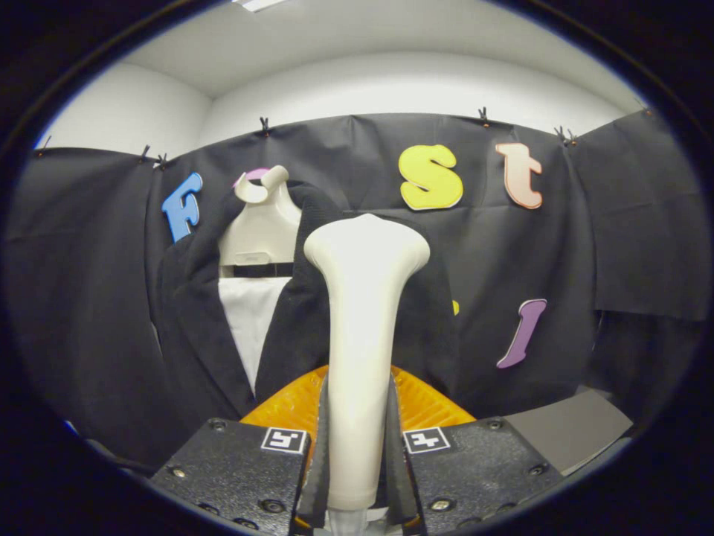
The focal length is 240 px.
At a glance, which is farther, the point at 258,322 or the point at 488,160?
the point at 488,160

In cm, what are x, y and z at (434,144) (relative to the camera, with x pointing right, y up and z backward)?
(25.4, 47.1, -66.0)

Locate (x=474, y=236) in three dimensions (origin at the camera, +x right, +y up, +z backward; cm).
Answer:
(34.5, 10.8, -64.4)

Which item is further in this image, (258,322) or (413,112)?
(413,112)

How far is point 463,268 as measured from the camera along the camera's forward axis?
0.645 m

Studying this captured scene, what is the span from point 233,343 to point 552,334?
955mm

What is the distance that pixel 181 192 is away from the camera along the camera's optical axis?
70.8 centimetres

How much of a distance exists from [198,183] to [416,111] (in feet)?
2.862

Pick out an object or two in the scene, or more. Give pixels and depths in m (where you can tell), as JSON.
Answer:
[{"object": "dark jacket", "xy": [191, 327], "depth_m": 0.233}, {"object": "garment steamer", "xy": [362, 327], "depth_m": 0.119}, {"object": "cream-coloured mannequin form", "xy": [258, 231], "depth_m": 0.266}, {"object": "white wall", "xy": [399, 82]}, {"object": "white shirt", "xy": [251, 320], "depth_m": 0.245}, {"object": "black cloth wall", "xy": [622, 223]}]

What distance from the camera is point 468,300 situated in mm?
638

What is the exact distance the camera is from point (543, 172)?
0.577 m

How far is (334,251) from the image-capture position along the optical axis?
139 mm

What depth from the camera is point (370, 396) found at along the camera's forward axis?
3.95 inches

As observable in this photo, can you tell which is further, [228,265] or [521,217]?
[521,217]

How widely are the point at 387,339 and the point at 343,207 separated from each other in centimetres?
63.4

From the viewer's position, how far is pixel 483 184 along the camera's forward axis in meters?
0.639

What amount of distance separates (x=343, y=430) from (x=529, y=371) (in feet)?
3.072

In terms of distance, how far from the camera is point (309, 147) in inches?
28.29
